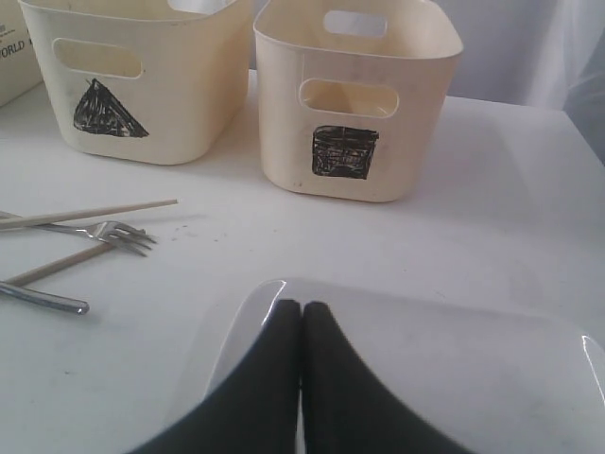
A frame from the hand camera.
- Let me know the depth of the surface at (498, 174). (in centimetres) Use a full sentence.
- The surface at (498, 174) lies at roughly 52.3 cm from the camera.
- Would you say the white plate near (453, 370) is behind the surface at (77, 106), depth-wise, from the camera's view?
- No.
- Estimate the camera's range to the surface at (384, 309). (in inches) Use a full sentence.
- From the viewpoint of this photo, the surface at (384, 309) is 13.7 in away.
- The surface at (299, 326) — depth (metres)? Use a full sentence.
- In this image, the depth of the surface at (299, 326) is roughly 0.099 m.
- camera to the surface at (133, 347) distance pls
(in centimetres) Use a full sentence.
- In camera coordinates, the surface at (133, 347) has a depth of 31.1 cm.
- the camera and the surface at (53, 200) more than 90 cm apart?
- No.
